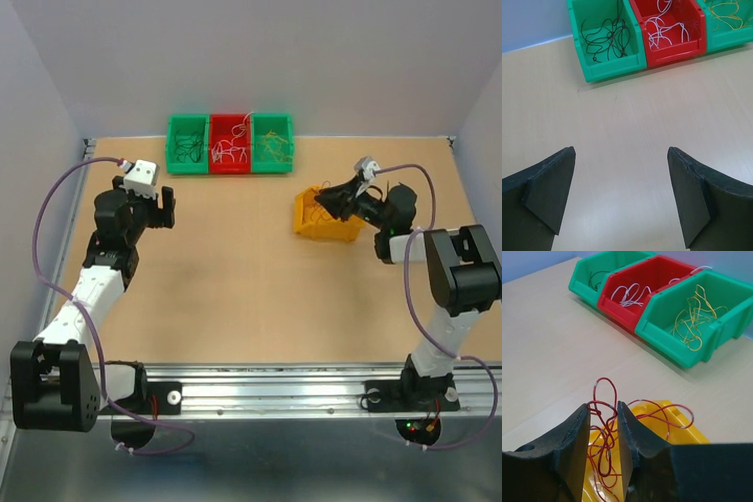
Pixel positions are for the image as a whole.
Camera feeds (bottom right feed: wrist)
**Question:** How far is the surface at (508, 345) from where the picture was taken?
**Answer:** ~0.419 meters

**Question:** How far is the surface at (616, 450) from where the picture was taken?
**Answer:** ~0.265 meters

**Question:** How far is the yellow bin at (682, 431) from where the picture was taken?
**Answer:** ~0.209 meters

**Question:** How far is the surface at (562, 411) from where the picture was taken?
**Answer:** ~0.310 meters

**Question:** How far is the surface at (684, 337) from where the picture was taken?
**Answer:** ~0.401 meters

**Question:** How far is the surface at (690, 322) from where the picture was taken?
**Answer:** ~0.433 meters

